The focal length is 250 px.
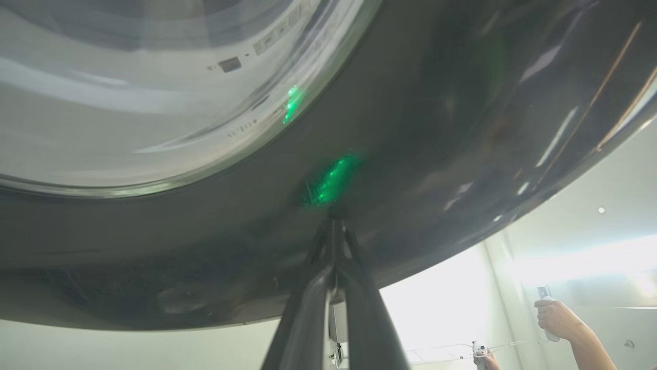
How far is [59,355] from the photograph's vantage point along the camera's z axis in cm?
42.4
